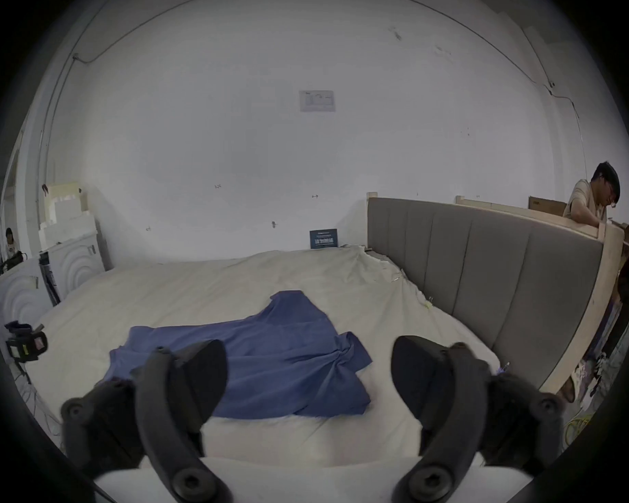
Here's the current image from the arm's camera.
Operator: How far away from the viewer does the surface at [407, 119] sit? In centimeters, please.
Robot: Its depth is about 106.8 centimeters.
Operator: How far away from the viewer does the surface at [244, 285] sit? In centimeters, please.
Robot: Its depth is about 75.9 centimeters.
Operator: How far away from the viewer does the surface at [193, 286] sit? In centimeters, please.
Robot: Its depth is about 74.8 centimeters.
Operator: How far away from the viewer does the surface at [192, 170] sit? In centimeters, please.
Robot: Its depth is about 103.4 centimeters.
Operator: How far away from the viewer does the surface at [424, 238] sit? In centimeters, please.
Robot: Its depth is about 56.2 centimeters.
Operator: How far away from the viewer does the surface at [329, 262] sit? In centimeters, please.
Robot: Its depth is about 93.0 centimeters.
